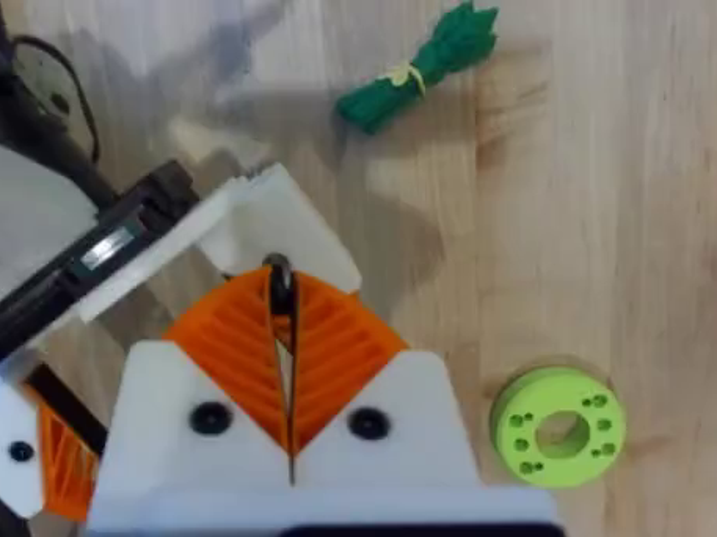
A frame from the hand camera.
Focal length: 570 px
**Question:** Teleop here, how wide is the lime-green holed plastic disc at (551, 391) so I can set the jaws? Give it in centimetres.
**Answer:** Approx. 9.1 centimetres

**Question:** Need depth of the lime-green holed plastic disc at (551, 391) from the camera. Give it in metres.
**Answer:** Approx. 0.391 metres

